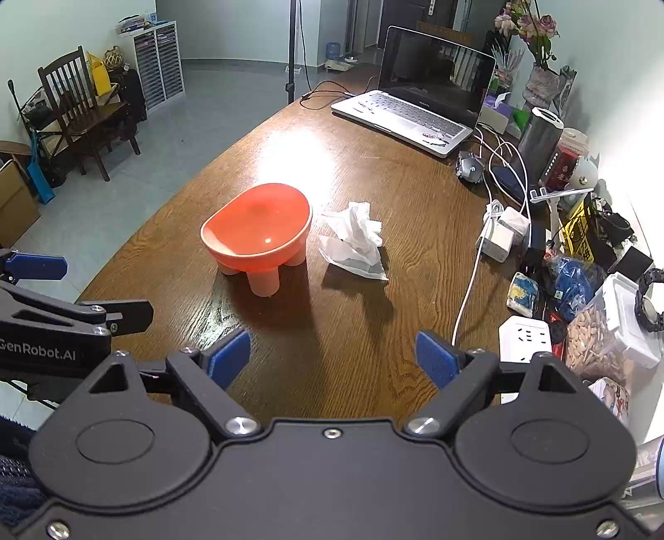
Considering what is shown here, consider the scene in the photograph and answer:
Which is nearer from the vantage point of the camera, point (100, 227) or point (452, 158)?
point (452, 158)

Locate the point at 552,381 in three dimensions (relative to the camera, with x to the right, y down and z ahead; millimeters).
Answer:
(64, 33, 71)

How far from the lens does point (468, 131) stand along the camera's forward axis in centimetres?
70.2

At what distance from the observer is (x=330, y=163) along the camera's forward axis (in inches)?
22.88

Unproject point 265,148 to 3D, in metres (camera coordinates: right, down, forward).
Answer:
(-0.147, -0.252, 0.608)

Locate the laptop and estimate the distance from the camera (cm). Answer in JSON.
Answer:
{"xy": [419, 96], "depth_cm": 76.0}

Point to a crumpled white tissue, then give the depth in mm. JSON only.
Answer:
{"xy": [359, 241], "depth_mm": 402}

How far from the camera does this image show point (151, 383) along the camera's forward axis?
3.17 inches

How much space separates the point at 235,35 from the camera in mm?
2847

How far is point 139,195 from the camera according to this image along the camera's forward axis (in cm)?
161.9

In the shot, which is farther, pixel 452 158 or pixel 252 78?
pixel 252 78

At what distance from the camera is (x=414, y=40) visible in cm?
65.6

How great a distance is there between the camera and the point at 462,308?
38.9 cm

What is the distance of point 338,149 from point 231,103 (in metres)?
2.37

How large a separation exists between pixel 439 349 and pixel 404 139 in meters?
0.64

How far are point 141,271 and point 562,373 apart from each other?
1.588ft

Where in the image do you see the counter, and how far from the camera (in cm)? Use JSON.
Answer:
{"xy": [374, 316], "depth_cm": 38.2}

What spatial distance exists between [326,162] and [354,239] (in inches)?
9.74

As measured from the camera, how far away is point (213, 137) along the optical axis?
6.658 feet

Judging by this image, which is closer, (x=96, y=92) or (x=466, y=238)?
(x=466, y=238)

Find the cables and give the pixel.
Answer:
(473, 274)
